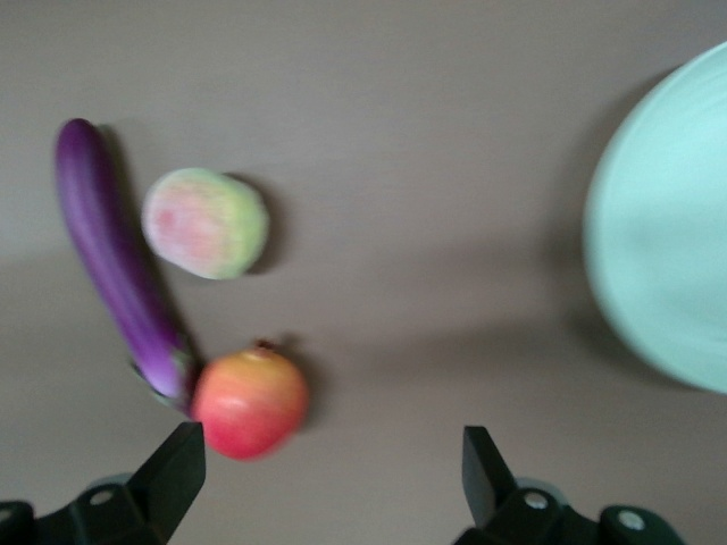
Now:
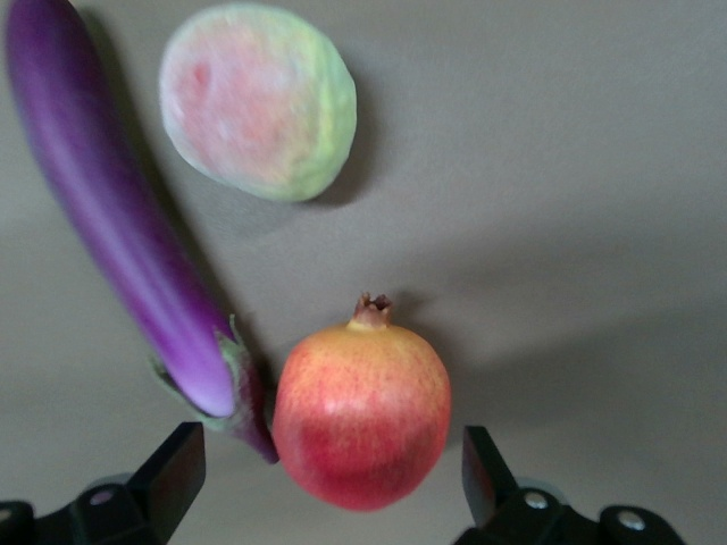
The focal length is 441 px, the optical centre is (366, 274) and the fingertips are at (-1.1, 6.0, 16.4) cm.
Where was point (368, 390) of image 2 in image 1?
[249, 397]
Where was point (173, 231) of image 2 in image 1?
[151, 278]
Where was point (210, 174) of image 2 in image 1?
[174, 263]
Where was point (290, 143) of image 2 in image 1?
[217, 259]
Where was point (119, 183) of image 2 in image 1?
[119, 250]
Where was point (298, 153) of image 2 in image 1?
[221, 264]
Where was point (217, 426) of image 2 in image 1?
[166, 402]
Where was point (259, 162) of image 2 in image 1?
[199, 267]
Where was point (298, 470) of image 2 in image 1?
[208, 437]
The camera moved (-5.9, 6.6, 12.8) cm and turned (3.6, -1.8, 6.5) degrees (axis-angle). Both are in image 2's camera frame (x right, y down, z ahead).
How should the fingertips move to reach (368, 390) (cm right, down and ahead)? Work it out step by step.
In image 1: (249, 397)
Lens distortion: small
With the camera's turn undone = (249, 397) rotated by (-3.6, 1.8, -6.5) degrees = (278, 438)
Disparity in x = 278 − 368 = -90 px
Pixels from centre = 278 − 366 = -88 px
Depth = (focal length × move right − pixels from centre × move ahead) ÷ disparity = (441 × (-5.9) − (-88) × 12.8) ÷ (-90) = (-2601.9 − (-1126.4)) ÷ (-90) = -1475.5 ÷ (-90) = 16.4 cm
Right of the camera = (x − centre x) × depth ÷ focal length = (368 − 366) × 16.4 ÷ 441 = 0.1 cm
Down from the camera = (y − centre y) × depth ÷ focal length = (390 − 274) × 16.4 ÷ 441 = 4.3 cm
Offset = (right, down, depth) − fingertips = (0.1, 4.3, 16.4) − (-1.1, 6.0, 16.4) = (1.2, -1.7, 0.0) cm
Between the fingers? maybe
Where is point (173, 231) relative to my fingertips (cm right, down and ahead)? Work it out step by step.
In image 1: (151, 278)
Lens distortion: small
With the camera's turn undone = (151, 278) rotated by (-3.6, 1.8, -6.5) degrees = (170, 329)
Disparity in y = 329 − 231 = 98 px
Pixels from centre = 329 − 274 = 55 px
Depth = (focal length × move down − pixels from centre × move ahead) ÷ disparity = (441 × 6.6 − 55 × 12.8) ÷ 98 = (2910.6 − 704) ÷ 98 = 2206.6 ÷ 98 = 22.5 cm
Right of the camera = (x − centre x) × depth ÷ focal length = (173 − 366) × 22.5 ÷ 441 = -9.8 cm
Down from the camera = (y − centre y) × depth ÷ focal length = (231 − 274) × 22.5 ÷ 441 = -2.2 cm
Offset = (right, down, depth) − fingertips = (-9.8, -2.2, 22.5) − (-1.1, 6.0, 16.4) = (-8.7, -8.2, 6.1) cm
Between the fingers? no
